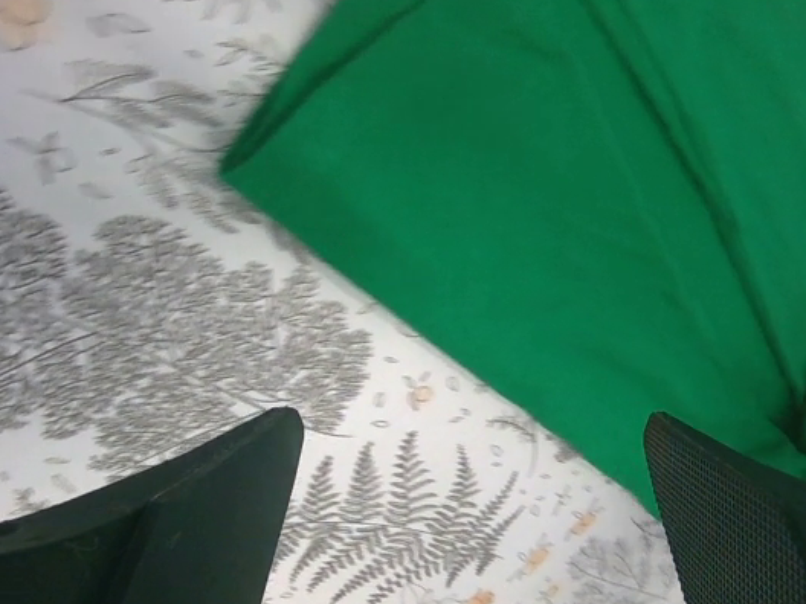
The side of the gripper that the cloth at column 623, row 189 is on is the right.
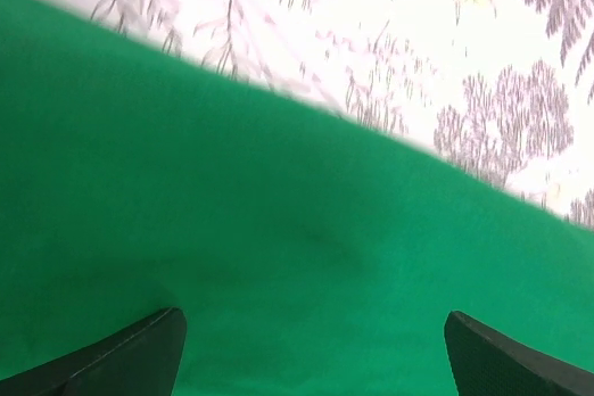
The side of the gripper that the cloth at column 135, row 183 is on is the left.
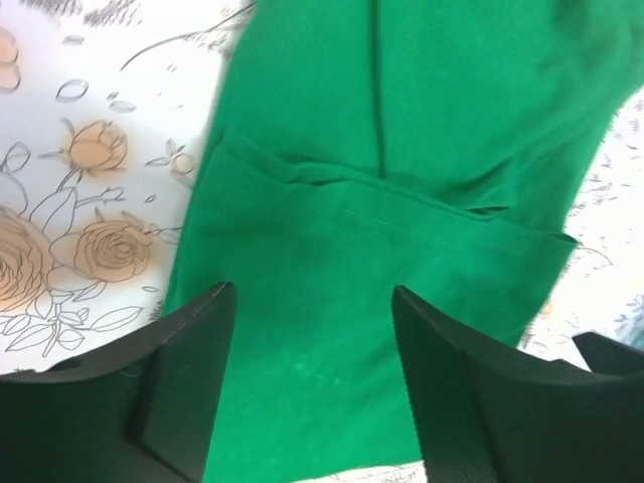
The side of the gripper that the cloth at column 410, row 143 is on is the right.
